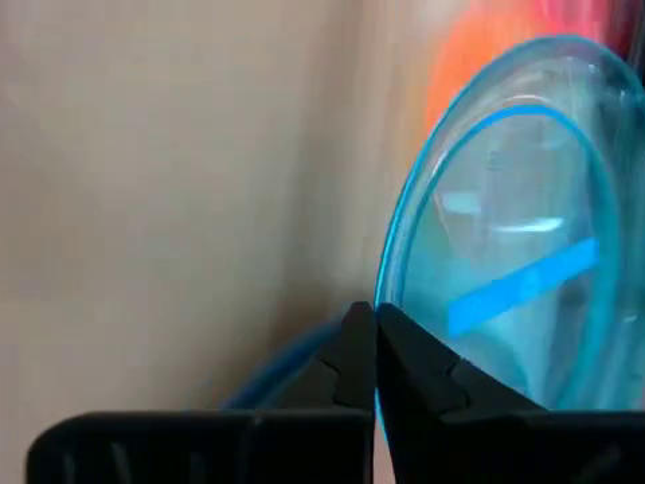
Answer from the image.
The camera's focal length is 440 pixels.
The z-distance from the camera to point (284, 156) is 7.5in.
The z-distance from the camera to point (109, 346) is 6.4in.
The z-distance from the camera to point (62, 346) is 6.0in.
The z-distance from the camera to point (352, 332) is 3.4in.
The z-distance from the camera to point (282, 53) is 7.2in.
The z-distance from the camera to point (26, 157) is 5.5in.
